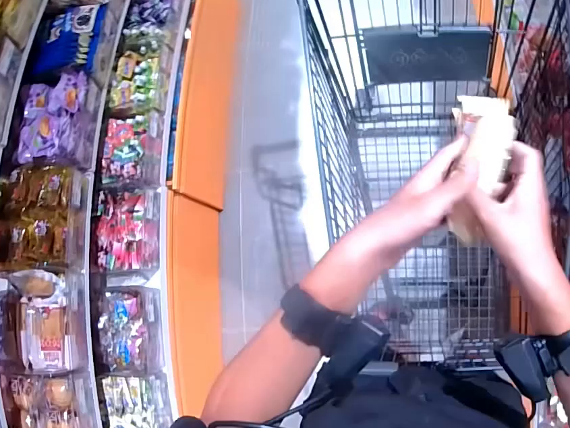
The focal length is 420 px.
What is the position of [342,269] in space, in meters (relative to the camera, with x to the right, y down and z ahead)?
(0.048, 0.047, 0.348)

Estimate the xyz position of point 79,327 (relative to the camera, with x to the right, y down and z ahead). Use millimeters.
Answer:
(-533, 253, 932)

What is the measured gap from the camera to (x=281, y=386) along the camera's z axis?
34.3 centimetres

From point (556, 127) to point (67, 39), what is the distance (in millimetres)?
1240

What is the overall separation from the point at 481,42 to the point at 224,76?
3.507 feet

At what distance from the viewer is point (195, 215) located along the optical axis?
1.408m

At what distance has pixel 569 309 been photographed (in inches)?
11.01

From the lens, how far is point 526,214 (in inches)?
12.37

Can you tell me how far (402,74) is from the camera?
845 millimetres

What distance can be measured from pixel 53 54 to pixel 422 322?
144.7 cm

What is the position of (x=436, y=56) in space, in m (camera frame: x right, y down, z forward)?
(0.296, -0.343, 0.790)

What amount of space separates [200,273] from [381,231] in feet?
3.645

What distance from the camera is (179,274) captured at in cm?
129.4

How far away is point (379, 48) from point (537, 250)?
0.620 metres

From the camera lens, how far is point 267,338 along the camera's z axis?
0.355 metres

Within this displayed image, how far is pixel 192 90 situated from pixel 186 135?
0.543 feet

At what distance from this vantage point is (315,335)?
351 mm

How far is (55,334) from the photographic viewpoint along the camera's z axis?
856 millimetres
